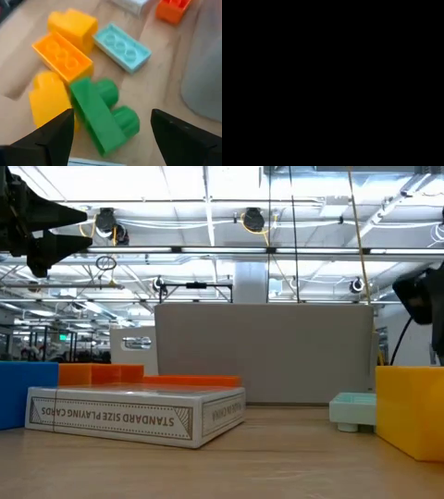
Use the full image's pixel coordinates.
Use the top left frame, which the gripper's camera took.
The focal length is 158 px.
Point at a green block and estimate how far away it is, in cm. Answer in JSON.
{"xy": [105, 116], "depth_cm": 12.0}
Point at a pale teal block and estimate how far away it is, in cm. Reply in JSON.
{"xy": [121, 46], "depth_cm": 17.5}
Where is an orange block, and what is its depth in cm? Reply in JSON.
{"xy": [61, 56], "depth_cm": 15.8}
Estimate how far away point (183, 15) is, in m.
0.21
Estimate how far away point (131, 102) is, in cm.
15.6
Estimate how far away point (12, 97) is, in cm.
16.3
